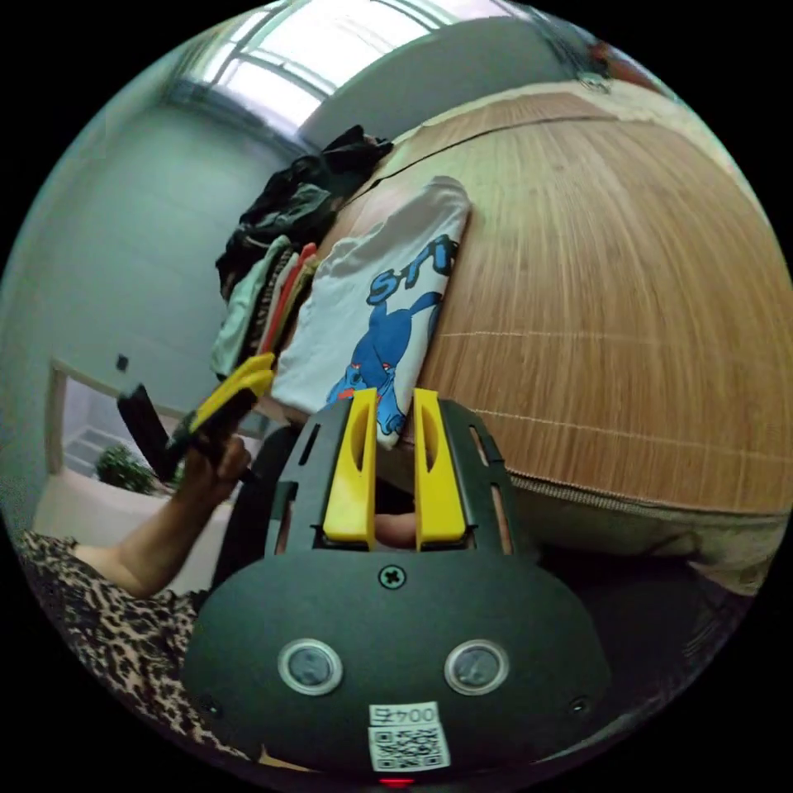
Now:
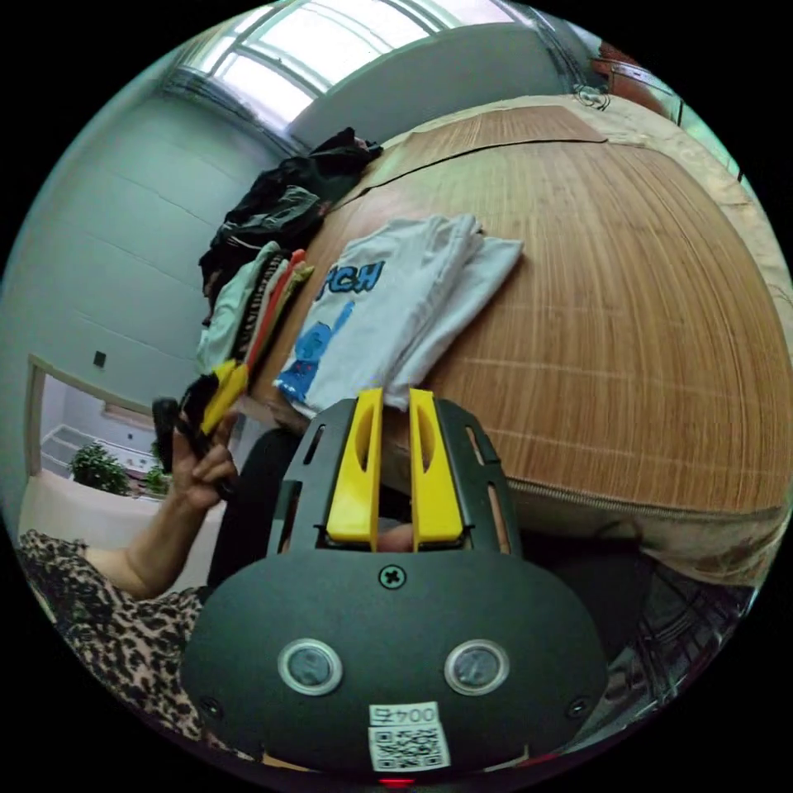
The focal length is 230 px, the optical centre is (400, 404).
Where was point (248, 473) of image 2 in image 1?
[256, 472]
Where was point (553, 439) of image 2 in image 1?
[600, 427]
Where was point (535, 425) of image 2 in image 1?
[575, 411]
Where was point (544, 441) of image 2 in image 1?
[588, 430]
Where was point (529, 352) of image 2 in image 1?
[562, 320]
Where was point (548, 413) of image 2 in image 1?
[591, 394]
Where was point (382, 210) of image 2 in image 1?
[392, 197]
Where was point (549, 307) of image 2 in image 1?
[580, 269]
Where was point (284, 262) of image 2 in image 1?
[294, 255]
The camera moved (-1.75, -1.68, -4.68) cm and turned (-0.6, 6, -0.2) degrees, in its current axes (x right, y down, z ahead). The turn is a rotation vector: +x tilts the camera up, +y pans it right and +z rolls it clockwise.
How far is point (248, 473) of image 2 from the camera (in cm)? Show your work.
Match in image 1: (256, 472)
Lens distortion: too large to triangulate
Depth ≈ 42.4 cm
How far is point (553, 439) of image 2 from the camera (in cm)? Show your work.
Match in image 1: (600, 427)
Lens distortion: too large to triangulate
Depth ≈ 18.2 cm
